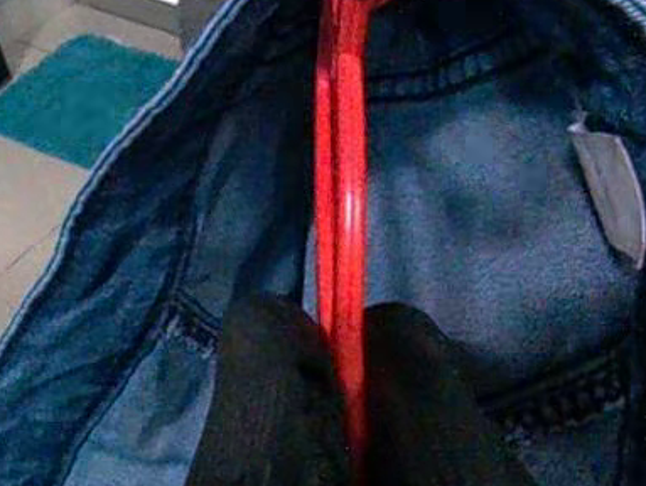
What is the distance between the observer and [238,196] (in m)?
0.13

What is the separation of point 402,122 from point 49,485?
11.6cm

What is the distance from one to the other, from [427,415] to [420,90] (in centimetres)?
7.5

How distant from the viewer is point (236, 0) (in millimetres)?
94

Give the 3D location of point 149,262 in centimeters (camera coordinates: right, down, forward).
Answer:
(-3.4, 0.4, 13.1)

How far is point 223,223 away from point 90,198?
0.100 feet

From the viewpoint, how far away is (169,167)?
0.12m

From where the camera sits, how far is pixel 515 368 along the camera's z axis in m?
0.13

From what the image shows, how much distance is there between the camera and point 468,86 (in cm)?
12.4

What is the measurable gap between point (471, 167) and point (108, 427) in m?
0.10

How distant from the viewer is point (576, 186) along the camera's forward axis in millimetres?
123

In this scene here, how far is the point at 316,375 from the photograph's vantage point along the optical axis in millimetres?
71

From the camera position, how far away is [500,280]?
5.13 inches

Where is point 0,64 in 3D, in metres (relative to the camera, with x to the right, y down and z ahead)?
(-0.611, -0.338, 1.266)

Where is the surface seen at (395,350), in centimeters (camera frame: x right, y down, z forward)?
(0.8, 1.2, 7.7)

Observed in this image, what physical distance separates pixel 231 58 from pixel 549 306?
7.2 cm

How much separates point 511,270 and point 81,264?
0.08 m

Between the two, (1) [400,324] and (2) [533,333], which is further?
(2) [533,333]

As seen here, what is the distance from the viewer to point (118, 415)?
15.4 cm

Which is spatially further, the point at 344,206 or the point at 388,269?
the point at 388,269
